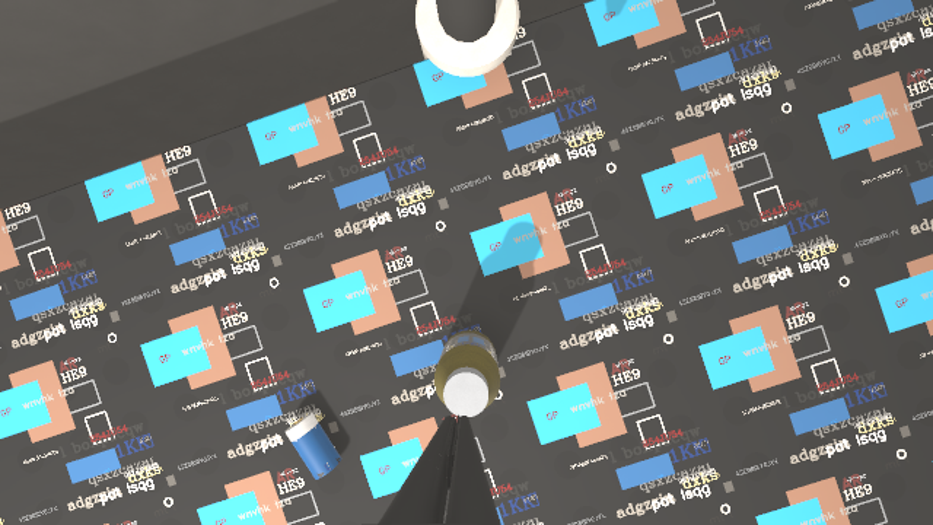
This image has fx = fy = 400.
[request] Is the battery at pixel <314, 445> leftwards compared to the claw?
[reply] yes
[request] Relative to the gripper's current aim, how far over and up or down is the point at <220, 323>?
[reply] 23.2 cm to the left, 0.9 cm up
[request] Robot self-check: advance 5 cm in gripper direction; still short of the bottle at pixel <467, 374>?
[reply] yes
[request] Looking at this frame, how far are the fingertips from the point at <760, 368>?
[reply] about 34.4 cm
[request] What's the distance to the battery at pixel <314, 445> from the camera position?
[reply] about 34.8 cm
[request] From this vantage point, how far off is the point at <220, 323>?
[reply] about 37.3 cm
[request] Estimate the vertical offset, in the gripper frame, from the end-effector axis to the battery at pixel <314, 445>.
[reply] 9.4 cm down
